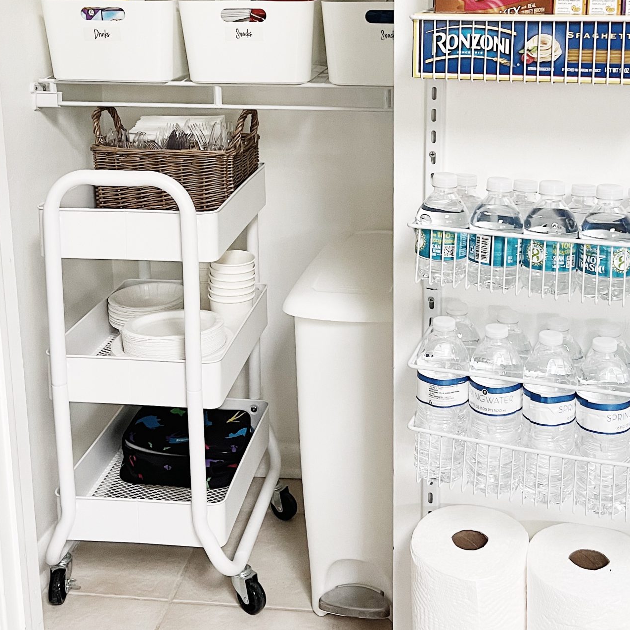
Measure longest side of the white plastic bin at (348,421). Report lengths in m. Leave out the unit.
0.536
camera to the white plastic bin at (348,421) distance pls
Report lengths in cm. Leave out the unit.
169.1
